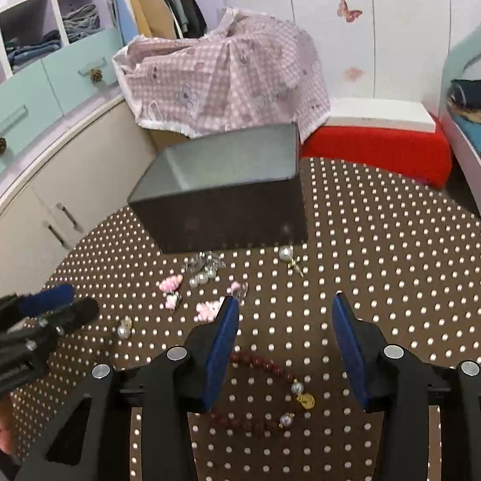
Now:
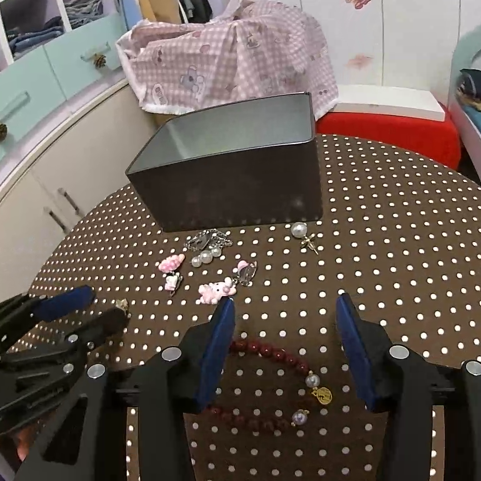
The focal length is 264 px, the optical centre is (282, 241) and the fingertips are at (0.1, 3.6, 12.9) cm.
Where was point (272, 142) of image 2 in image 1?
[261, 176]
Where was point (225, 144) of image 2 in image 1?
[219, 177]
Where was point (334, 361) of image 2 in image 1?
[316, 371]
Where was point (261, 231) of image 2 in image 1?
[252, 255]
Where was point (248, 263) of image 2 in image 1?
[240, 284]
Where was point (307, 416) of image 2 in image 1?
[293, 418]
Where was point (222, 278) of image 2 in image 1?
[217, 297]
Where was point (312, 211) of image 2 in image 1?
[298, 235]
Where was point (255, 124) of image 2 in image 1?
[246, 157]
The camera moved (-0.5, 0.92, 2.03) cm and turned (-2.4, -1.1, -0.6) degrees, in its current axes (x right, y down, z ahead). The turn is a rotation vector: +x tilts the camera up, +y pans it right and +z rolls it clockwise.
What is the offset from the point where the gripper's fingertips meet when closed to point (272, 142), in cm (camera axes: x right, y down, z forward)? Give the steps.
Match in image 1: (261, 176)
Lens distortion: too large to triangulate
Depth: about 15.2 cm
Right of the camera: about -0.6 cm
Down from the camera: about -6.0 cm
From the fingertips = (right, down, depth) - fingertips = (-0.6, -6.0, 15.2) - (0.1, 3.6, 12.9) = (-0.7, -9.6, 2.3) cm
Between the fingers? no
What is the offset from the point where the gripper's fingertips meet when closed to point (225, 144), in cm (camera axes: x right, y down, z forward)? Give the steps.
Match in image 1: (219, 177)
Lens distortion: too large to triangulate
Depth: about 16.1 cm
Right of the camera: about -3.7 cm
Down from the camera: about -6.3 cm
From the fingertips = (right, down, depth) - fingertips = (-3.7, -6.3, 16.1) - (0.1, 3.6, 12.9) = (-3.8, -9.9, 3.2) cm
Between the fingers? no
